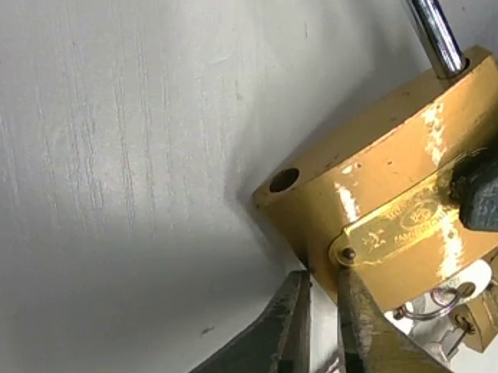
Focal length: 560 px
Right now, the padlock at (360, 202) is 26 millimeters from the gripper tips.
